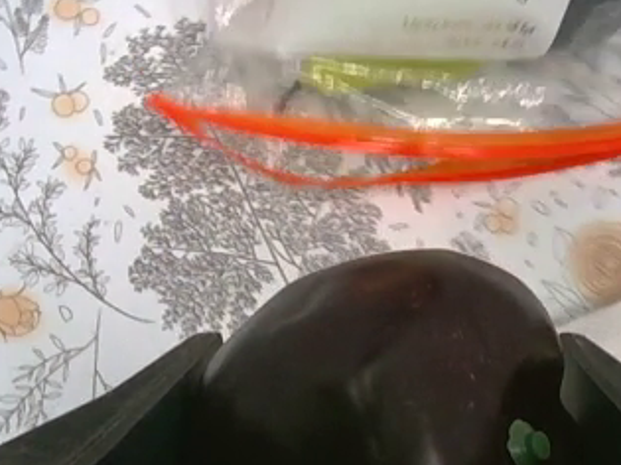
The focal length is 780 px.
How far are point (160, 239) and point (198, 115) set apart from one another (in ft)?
0.189

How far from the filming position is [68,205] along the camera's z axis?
33.7 centimetres

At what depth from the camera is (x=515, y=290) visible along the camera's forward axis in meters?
0.132

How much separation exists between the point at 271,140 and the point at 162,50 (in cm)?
6.6

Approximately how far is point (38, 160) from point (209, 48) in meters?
0.088

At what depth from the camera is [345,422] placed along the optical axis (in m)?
0.107

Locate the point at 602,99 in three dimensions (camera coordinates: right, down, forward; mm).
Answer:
(134, -61, 344)

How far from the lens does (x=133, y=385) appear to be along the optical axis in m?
0.116

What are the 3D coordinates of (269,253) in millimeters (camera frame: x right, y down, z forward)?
(-17, 9, 328)

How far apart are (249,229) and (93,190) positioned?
0.068 m

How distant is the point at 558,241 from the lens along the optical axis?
1.068ft

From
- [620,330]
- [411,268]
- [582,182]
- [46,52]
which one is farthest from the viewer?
[46,52]

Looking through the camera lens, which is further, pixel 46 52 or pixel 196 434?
pixel 46 52

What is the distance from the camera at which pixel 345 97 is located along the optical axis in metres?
0.348

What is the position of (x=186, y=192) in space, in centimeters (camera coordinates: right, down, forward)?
(-5.2, -1.7, 33.7)

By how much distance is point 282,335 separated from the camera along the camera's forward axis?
0.399 ft

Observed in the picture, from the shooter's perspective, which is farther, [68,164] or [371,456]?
[68,164]

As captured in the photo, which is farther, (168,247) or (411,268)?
(168,247)

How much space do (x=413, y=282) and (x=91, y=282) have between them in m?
0.229

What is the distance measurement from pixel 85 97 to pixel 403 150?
0.460 feet

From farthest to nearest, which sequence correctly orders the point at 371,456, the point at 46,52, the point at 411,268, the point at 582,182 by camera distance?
the point at 46,52, the point at 582,182, the point at 411,268, the point at 371,456

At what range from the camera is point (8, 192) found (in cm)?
33.9

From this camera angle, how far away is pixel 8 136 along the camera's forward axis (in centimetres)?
34.7
